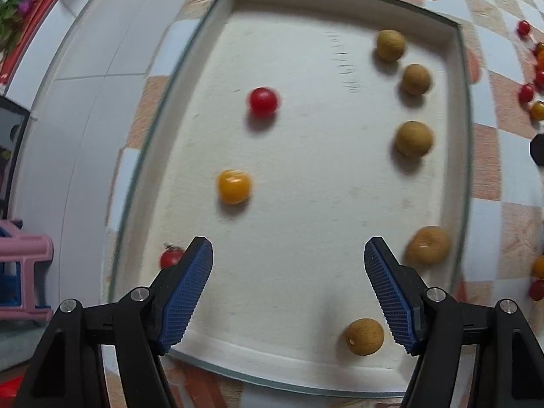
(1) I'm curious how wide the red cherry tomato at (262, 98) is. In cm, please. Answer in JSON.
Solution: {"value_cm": 1.9}
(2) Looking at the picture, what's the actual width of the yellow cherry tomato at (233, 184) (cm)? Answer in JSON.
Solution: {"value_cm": 2.0}
